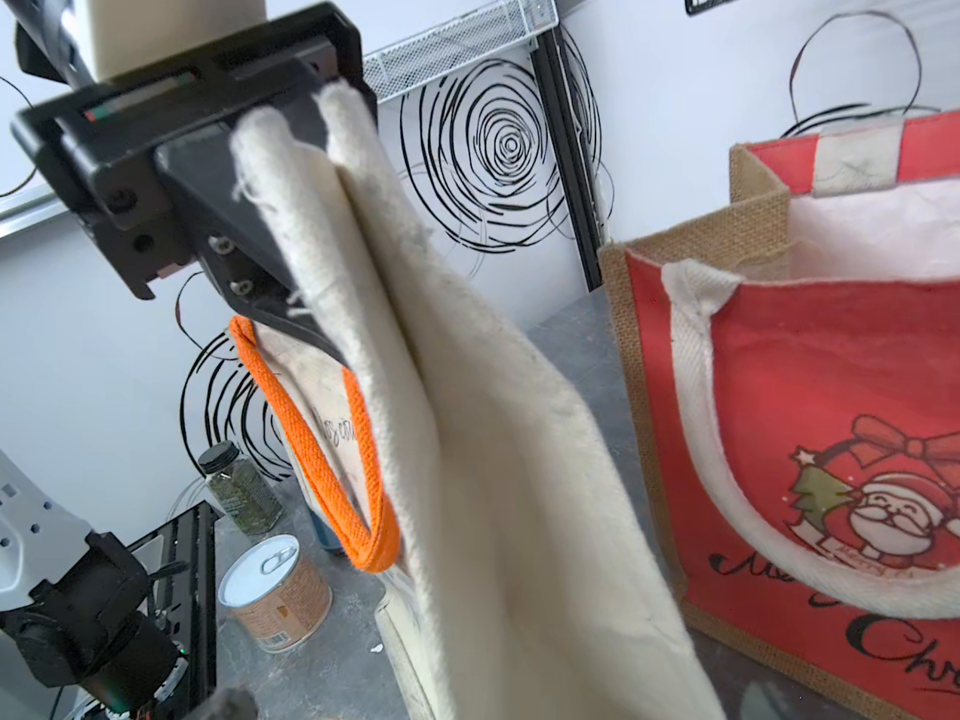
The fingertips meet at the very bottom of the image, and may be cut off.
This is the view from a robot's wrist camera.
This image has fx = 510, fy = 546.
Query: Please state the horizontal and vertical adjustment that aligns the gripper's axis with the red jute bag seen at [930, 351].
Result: right: 14.8 cm, up: 3.0 cm
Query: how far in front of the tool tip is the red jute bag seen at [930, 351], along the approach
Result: about 10.7 cm
